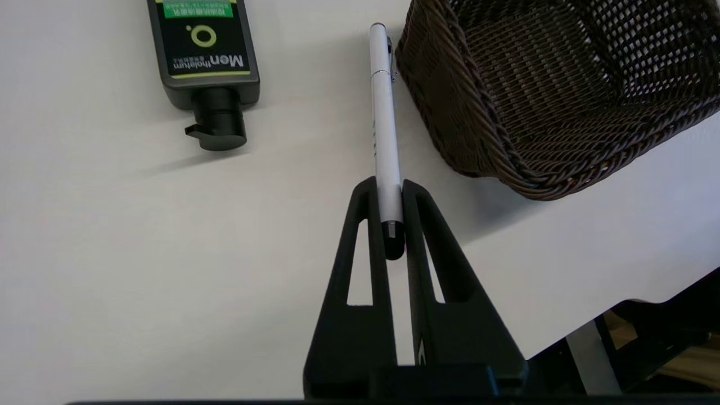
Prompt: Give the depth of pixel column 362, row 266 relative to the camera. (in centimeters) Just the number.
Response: 29

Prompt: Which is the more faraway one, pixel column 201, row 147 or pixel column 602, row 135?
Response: pixel column 602, row 135

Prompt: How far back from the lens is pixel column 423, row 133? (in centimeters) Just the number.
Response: 33

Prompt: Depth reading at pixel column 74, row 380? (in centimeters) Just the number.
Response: 22

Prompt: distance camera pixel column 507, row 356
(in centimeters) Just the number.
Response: 7

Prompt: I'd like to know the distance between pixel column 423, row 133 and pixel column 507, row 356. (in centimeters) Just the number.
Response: 28

